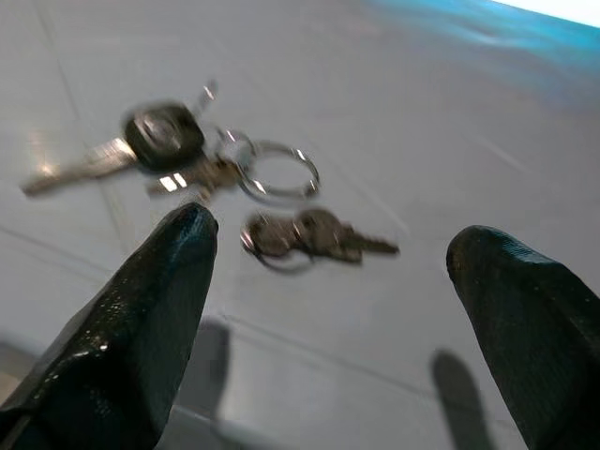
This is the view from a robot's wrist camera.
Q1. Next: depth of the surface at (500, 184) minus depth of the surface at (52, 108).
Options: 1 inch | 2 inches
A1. 1 inch

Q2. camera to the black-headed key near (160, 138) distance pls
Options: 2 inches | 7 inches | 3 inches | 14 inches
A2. 7 inches

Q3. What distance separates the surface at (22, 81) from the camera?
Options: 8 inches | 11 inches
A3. 8 inches

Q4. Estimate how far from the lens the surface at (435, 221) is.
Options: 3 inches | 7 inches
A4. 7 inches

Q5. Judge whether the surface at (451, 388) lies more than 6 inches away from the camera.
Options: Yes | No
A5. No

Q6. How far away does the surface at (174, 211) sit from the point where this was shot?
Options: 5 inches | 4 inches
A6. 4 inches

